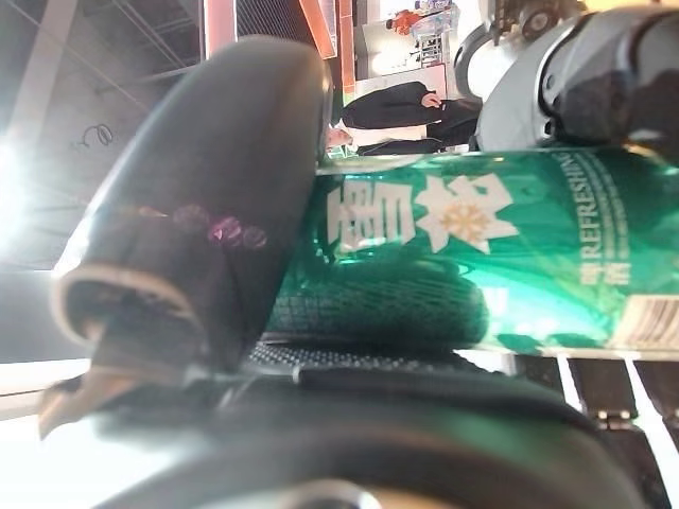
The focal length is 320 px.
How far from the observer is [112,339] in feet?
0.17

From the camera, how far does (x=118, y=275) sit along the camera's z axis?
5.0cm

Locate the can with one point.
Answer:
[477, 256]
